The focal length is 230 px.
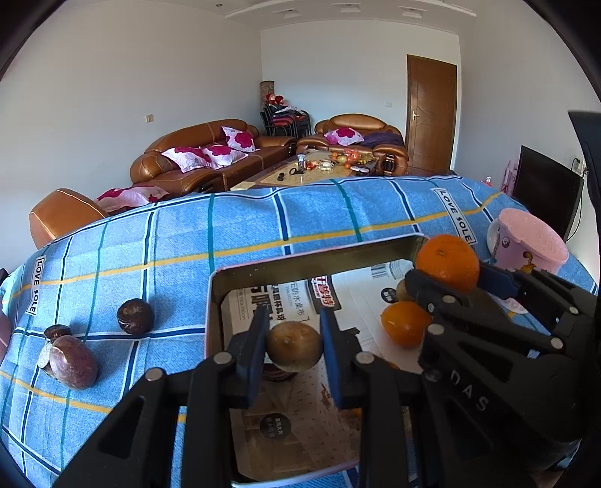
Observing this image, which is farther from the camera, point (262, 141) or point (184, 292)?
point (262, 141)

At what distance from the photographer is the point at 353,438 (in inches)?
4.12

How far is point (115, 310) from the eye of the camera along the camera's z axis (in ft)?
0.613

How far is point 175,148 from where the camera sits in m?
1.846

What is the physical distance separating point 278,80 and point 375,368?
458.8 centimetres

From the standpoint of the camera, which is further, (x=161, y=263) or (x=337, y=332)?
(x=161, y=263)

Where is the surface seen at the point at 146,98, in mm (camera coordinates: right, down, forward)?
(-1606, -1729, 1669)

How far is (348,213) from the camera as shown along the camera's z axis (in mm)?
251

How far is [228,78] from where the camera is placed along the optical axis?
262.7cm

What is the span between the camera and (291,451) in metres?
0.100

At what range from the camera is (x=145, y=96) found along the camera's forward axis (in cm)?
164.0

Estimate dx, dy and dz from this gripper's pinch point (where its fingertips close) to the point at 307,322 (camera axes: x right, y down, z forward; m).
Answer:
(0.011, 0.019, 0.052)

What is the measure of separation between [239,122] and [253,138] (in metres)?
0.342

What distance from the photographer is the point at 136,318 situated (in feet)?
0.540

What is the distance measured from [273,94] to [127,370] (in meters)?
4.219

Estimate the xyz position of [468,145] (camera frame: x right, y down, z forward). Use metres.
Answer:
(2.697, -1.723, 2.455)

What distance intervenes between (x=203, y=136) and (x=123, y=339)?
2.765 m

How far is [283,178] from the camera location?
145.7cm

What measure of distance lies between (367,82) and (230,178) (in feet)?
9.757

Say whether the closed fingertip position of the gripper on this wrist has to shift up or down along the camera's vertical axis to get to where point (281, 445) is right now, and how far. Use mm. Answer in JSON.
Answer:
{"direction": "down", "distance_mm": 78}

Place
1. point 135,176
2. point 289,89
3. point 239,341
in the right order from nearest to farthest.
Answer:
point 239,341 < point 135,176 < point 289,89

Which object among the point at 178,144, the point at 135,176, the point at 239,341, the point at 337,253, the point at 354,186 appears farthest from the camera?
the point at 178,144

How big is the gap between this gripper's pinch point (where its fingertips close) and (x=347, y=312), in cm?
7.4

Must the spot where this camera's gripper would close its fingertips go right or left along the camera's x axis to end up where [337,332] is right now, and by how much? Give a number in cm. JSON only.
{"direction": "right", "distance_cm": 1.9}

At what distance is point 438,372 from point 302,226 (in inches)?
7.70

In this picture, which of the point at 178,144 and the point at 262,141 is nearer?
the point at 178,144

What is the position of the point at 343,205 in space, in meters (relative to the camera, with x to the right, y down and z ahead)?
(0.056, -0.059, 0.254)
